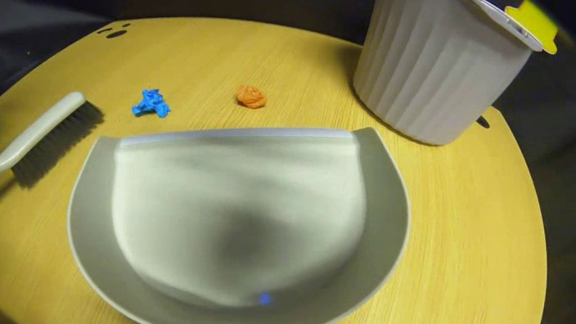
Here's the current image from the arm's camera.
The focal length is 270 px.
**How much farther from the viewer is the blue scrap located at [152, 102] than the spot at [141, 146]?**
Depth difference is 9.9 cm.

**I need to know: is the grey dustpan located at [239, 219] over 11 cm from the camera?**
Yes

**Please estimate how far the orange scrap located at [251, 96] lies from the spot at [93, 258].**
Somewhere around 25.4 cm.

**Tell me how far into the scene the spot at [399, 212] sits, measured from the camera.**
Somewhere near 15.1 cm.

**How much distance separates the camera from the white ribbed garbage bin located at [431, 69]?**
23.0 cm or so.

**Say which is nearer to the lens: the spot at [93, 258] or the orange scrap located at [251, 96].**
The nearer one is the spot at [93, 258].

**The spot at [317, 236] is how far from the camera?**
16.9 cm, roughly.

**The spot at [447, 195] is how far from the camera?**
It's roughly 27.8 cm from the lens.

